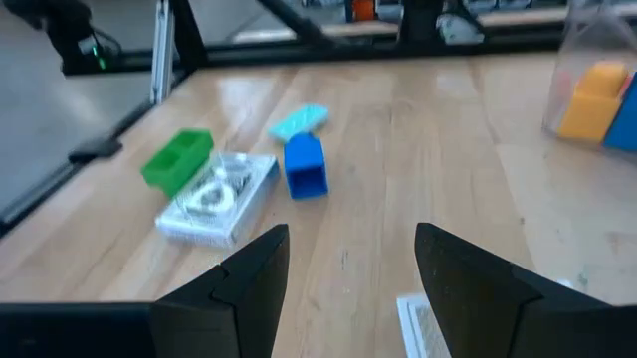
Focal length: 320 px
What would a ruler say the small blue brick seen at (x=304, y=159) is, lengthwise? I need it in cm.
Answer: The estimate for the length of the small blue brick seen at (x=304, y=159) is 5.7cm.
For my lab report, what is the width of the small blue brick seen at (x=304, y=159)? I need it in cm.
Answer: The true width of the small blue brick seen at (x=304, y=159) is 3.1cm.
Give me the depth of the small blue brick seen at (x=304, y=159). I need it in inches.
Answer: In this image, the depth of the small blue brick seen at (x=304, y=159) is roughly 10.1in.
